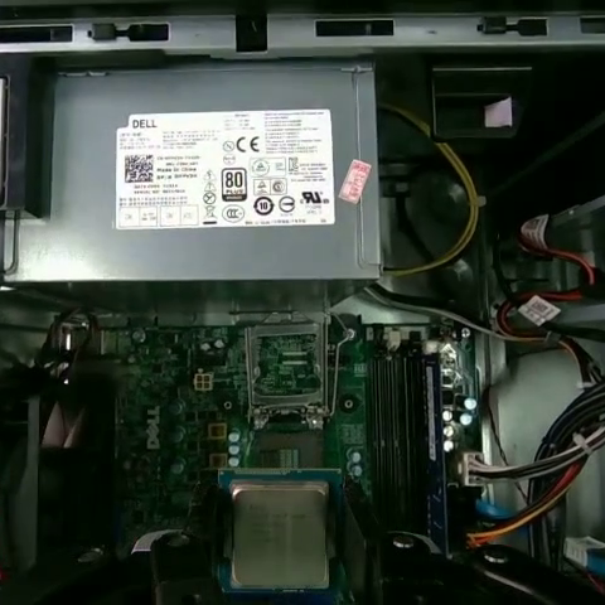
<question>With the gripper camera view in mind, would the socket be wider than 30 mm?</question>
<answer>Yep.</answer>
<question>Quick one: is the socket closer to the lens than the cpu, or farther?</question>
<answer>Farther.</answer>
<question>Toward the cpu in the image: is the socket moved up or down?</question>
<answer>Down.</answer>
